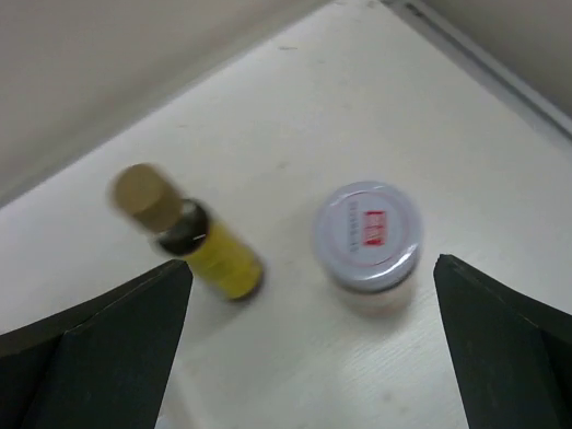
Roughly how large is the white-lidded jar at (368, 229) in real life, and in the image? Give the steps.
Real size ≈ 7.9 cm
Endpoints: (368, 181), (368, 308)
Size in pixels = 308 - 181 = 127 px
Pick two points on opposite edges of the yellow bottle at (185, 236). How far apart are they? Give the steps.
Real size ≈ 3.3 cm
Endpoints: (171, 255), (207, 209)
Size in pixels = sqrt((207 - 171)^2 + (255 - 209)^2) = 58 px
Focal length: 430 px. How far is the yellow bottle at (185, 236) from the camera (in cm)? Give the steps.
Depth = focal length * real size / size in pixels = 430 * 3.3 / 58 = 24.5 cm
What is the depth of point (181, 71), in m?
0.45
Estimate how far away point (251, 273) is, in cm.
31.0
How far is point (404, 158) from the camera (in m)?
0.36
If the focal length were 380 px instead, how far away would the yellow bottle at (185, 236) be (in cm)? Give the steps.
Depth = focal length * real size / size in pixels = 380 * 3.3 / 58 = 21.6 cm
